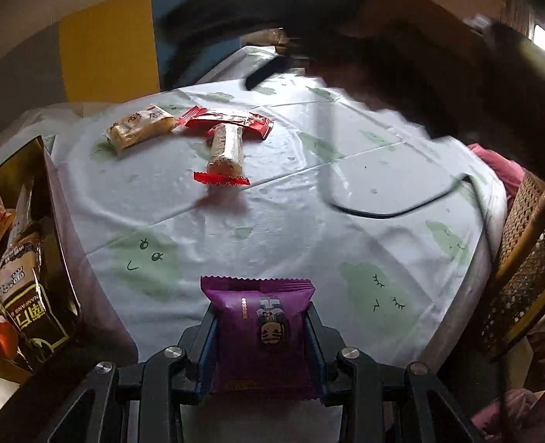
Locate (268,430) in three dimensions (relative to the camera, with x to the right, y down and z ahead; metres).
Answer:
(0.000, 0.102, 0.084)

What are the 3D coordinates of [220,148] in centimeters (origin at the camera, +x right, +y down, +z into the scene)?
(-4.5, -6.5, 20.3)

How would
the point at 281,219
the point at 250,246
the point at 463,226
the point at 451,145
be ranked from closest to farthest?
1. the point at 250,246
2. the point at 281,219
3. the point at 463,226
4. the point at 451,145

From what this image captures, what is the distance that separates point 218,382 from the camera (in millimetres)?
84

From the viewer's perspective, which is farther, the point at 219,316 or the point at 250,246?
the point at 250,246

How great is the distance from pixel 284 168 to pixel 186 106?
220 mm

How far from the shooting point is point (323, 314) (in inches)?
5.25

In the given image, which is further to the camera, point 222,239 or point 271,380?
point 222,239

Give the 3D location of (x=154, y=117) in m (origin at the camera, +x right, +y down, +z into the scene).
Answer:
(-0.144, -0.134, 0.251)

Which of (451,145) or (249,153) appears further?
(451,145)

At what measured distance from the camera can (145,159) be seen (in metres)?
0.223

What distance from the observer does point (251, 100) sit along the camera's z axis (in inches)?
14.55

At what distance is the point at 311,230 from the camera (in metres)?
0.180

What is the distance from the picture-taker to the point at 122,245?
146mm

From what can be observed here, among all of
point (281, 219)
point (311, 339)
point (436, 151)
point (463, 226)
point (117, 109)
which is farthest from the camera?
point (436, 151)

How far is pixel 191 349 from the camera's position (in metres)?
0.071

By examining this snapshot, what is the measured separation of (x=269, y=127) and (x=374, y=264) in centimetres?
21.9

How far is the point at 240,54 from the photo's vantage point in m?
0.837

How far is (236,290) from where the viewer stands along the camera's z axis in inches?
4.27

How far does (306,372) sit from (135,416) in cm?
9.2

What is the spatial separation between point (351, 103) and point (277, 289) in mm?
473

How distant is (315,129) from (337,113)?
0.345ft

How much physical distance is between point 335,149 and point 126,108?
34.6 centimetres
